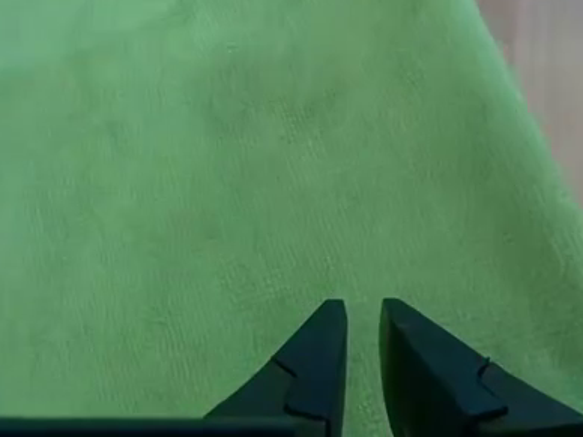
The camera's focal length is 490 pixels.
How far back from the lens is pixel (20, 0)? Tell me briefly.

Roughly 174 mm.

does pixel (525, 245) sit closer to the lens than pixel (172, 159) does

yes

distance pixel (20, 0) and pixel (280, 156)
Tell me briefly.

111 mm or so.

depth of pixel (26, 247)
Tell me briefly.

149 mm.

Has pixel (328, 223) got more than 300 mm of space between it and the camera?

no

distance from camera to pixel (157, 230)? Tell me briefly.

Roughly 143 mm.

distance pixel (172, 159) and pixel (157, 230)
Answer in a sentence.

The distance is about 21 mm.

